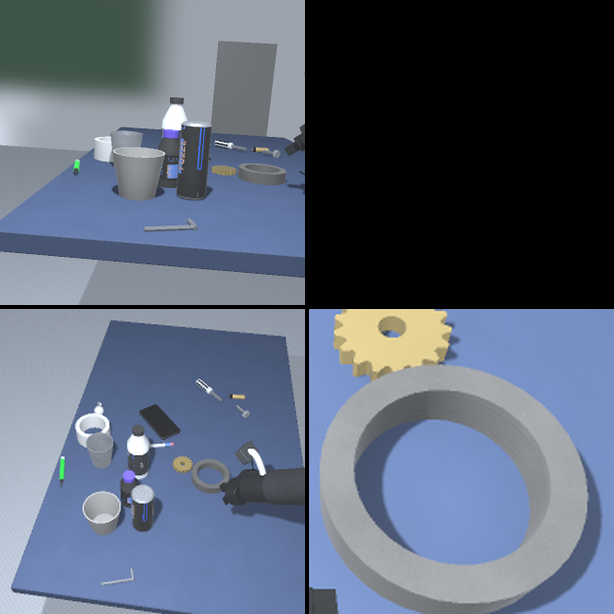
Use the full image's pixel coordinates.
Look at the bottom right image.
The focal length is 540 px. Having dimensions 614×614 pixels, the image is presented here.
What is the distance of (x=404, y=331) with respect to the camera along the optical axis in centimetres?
27.3

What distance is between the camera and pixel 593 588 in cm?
23.9

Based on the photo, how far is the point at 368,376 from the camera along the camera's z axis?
26.3 centimetres

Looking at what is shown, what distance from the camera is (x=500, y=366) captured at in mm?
281
